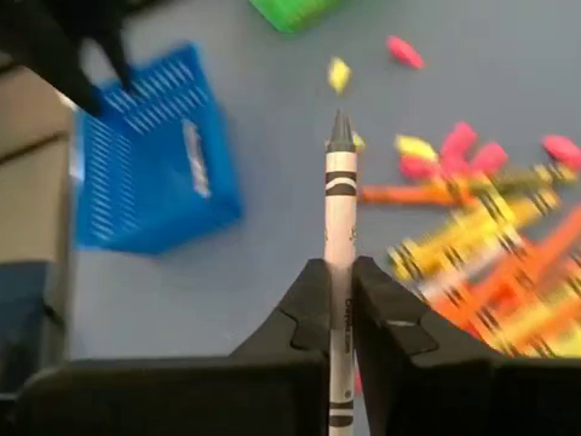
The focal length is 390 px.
1. Please report the distance between the lens and the grey-white crayon seen at column 340, row 195.
(A) 3.9 in
(B) 1.8 in
(C) 2.7 in
A
2. Measure how far the grey-white crayon seen at column 340, row 195 and the spot at pixel column 427, row 250 are from each other.
(A) 6.3 in
(B) 3.5 in
A
3. Guess how far the spot at pixel column 427, row 250 is from the lens.
(A) 19.5 in
(B) 4.6 in
(C) 9.5 in
(D) 40.2 in
C
4. How far is the spot at pixel column 63, row 235 to the spot at pixel column 26, row 242?
(A) 233.7 in
(B) 474.8 in
(C) 56.6 in
(D) 115.0 in
C
5. The spot at pixel column 26, row 242 and the spot at pixel column 385, row 165: which is further from the camera?
(A) the spot at pixel column 385, row 165
(B) the spot at pixel column 26, row 242
B
6. Now determine: the spot at pixel column 63, row 235 or the spot at pixel column 29, row 321, which is farther from the camera?
(A) the spot at pixel column 29, row 321
(B) the spot at pixel column 63, row 235
B
